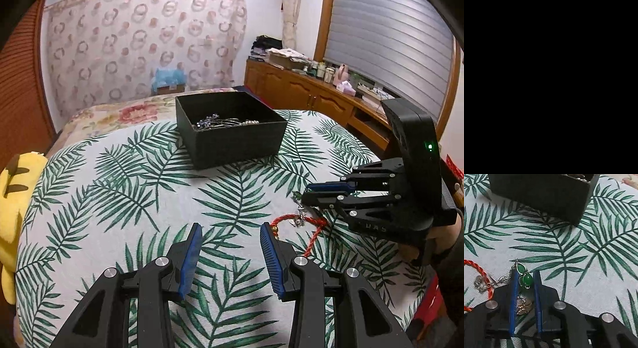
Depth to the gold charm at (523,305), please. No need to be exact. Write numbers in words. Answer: Twelve centimetres.
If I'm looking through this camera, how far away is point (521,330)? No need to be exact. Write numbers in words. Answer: Eleven centimetres.
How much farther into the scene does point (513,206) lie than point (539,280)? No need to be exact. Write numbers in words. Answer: Seven centimetres.
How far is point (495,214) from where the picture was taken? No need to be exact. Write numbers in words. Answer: Seventeen centimetres.
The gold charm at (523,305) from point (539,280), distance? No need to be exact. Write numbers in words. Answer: Three centimetres.
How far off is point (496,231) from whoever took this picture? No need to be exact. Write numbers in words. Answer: Sixteen centimetres.
